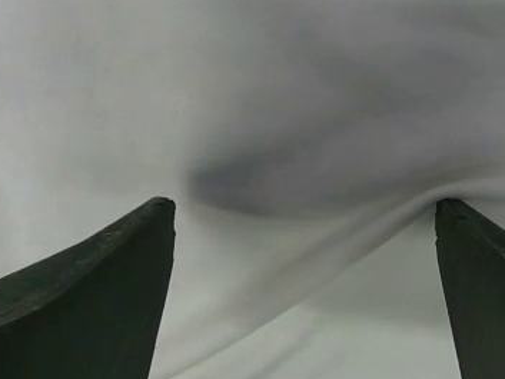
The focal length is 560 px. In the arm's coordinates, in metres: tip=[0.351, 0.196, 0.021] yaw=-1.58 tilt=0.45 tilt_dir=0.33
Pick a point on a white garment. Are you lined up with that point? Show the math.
White garment: pixel (339, 10)
Going straight down, the gripper lands at: (307, 197)
Offset right in the image ≈ 0.009 m
Offset up in the image ≈ 0.052 m
Image right, in the arm's axes = (cos(yaw), sin(yaw)) = (cos(-1.58), sin(-1.58)) = (-0.009, -1.000)
Image up, in the arm's axes = (-sin(yaw), cos(yaw)) = (1.000, -0.009)
Move = offset right × image right + offset up × image up = 0.009 × (-0.009, -1.000) + 0.052 × (1.000, -0.009) = (0.052, -0.009) m
Goal = tip + move = (0.351, 0.196) + (0.052, -0.009) = (0.403, 0.187) m
Length of the move = √(0.052² + (-0.009)²) = 0.053 m
Lined up (within 0.02 m)? 0.053 ≥ 0.02, so no
